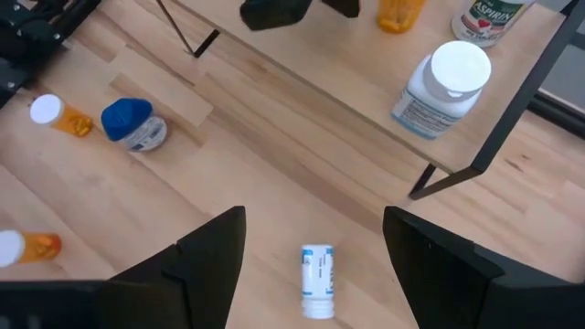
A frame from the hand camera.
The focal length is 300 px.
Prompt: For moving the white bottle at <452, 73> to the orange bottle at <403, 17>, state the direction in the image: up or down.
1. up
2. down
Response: 1

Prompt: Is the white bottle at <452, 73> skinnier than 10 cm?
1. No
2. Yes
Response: 2

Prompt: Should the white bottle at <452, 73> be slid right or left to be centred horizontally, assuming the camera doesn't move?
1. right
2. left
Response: 2

